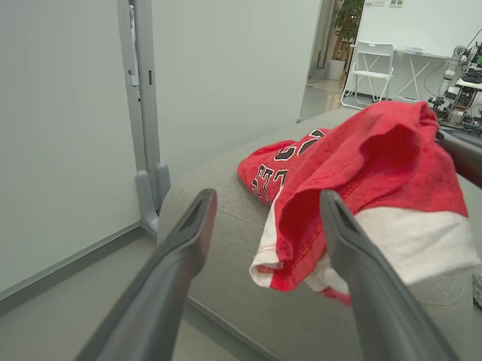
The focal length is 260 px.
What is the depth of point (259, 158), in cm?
48.1
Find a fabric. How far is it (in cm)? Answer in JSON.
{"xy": [374, 159], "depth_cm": 14.7}
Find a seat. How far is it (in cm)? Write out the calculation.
Position in the image: (367, 48)
Opposite edges: (349, 71), (390, 79)
Size in the image = √((390 − 349)² + (79 − 71)²) = 42 px
Physical size ≈ 53.5 cm
Distance = focal length × physical size / size in the image = 260 × 53.5 / 42 = 331.2 cm
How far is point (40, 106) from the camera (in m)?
0.490
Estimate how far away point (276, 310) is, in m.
0.408
